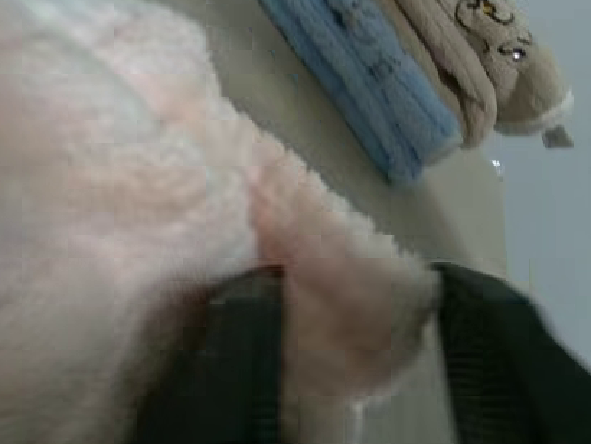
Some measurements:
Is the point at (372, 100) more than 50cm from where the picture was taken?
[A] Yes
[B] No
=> B
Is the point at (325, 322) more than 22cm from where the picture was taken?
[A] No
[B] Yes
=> A
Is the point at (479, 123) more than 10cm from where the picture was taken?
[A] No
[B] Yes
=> B
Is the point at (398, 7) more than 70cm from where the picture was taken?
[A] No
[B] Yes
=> A
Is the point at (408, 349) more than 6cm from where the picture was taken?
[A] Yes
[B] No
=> A
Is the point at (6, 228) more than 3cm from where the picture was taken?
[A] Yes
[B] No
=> A
